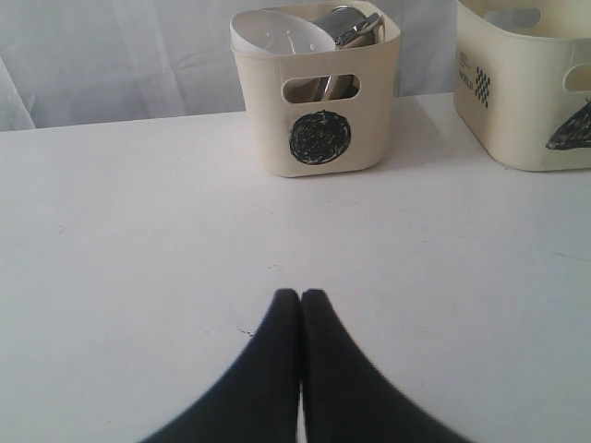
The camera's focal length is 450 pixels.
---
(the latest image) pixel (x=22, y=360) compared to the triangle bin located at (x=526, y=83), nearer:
pixel (x=22, y=360)
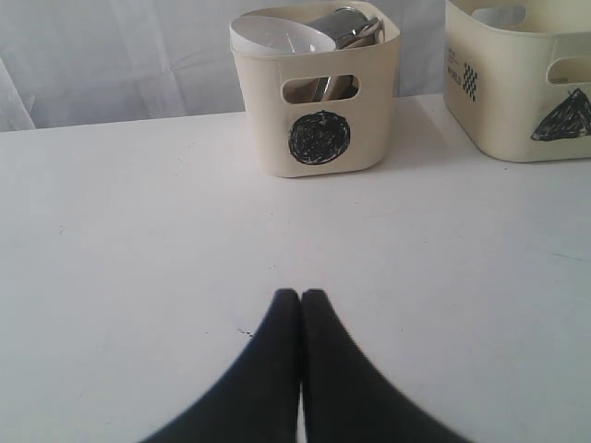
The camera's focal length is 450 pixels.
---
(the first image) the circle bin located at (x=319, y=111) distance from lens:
46.9 cm
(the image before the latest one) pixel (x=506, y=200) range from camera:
45.4 cm
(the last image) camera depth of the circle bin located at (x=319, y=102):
52.0 cm
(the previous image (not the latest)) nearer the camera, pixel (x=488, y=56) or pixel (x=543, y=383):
pixel (x=543, y=383)
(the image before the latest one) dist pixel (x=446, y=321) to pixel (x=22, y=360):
31.0 cm
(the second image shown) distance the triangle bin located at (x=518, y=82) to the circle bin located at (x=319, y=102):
22.0 cm
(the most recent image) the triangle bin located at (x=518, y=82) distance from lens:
50.6 cm
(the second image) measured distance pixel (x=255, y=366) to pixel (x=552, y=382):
30.4 cm
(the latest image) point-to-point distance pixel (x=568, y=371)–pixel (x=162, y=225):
39.6 cm
